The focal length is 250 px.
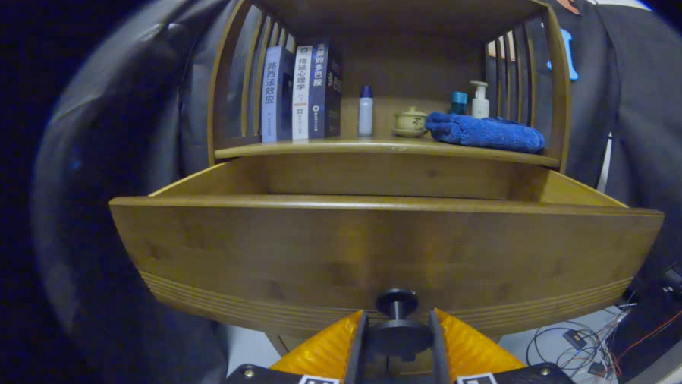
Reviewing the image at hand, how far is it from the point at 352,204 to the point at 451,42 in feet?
2.319

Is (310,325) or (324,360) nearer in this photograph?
(324,360)

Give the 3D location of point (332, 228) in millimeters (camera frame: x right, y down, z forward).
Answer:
(-6, 24, 140)

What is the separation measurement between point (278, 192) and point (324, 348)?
0.415 meters

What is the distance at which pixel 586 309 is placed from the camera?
0.413 feet

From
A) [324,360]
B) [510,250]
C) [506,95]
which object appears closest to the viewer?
[324,360]

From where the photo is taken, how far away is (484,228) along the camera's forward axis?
0.124 m

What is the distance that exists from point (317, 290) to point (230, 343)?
2.701 feet

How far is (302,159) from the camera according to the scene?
1.485ft

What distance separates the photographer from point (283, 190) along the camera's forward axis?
0.481m

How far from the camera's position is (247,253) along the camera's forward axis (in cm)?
15.8

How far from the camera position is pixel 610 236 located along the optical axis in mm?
105

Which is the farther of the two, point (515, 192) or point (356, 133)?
point (356, 133)

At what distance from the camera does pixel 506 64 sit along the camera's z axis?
0.417 meters

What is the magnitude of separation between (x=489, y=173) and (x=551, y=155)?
13.3 cm

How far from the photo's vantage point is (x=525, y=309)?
0.137 meters

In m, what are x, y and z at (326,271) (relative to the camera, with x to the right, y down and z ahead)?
(-0.011, 0.057, 0.151)
